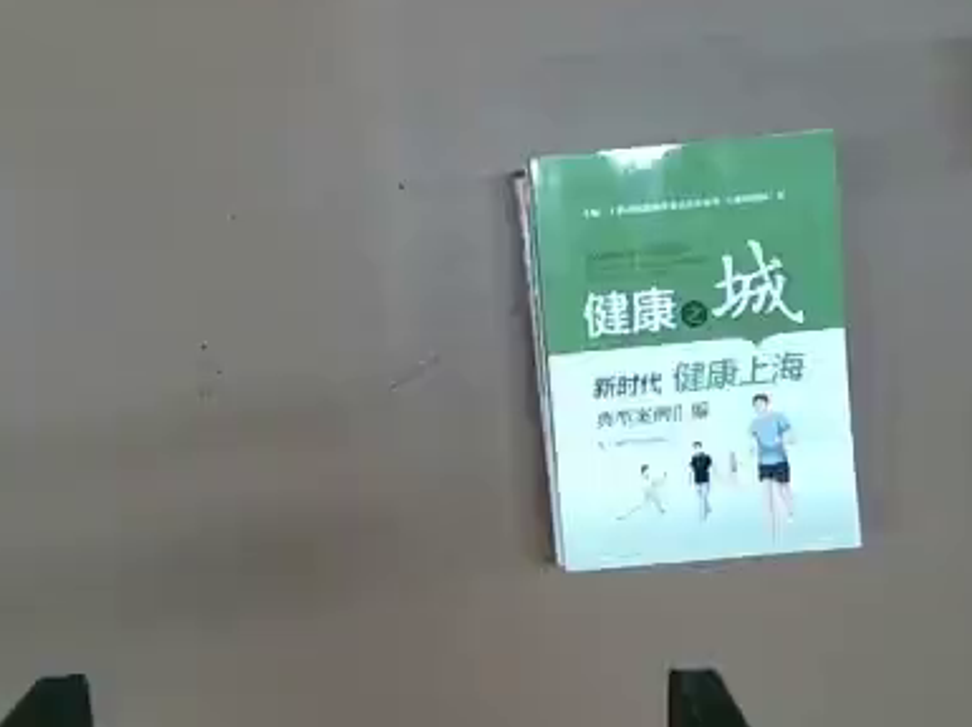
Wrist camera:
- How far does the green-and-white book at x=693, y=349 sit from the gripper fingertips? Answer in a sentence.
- The separation between the fingertips and the green-and-white book at x=693, y=349 measures 43.2 cm.
